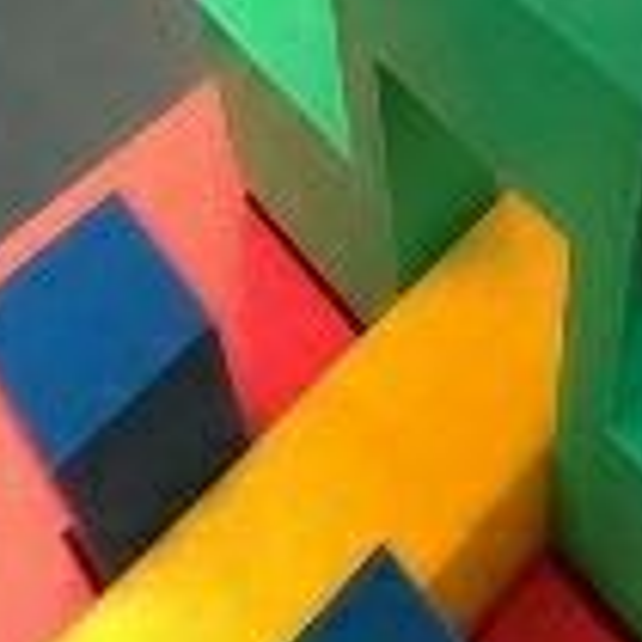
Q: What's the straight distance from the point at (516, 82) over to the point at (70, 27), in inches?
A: About 10.6 inches.
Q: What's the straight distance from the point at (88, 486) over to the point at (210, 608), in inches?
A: About 1.0 inches.
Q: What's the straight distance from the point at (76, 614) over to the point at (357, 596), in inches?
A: About 3.3 inches.
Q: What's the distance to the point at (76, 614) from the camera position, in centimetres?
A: Roughly 19.6 centimetres.
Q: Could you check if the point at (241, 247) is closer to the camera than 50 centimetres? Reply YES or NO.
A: YES
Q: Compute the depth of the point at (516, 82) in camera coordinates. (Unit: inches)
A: Depth: 4.9 inches.
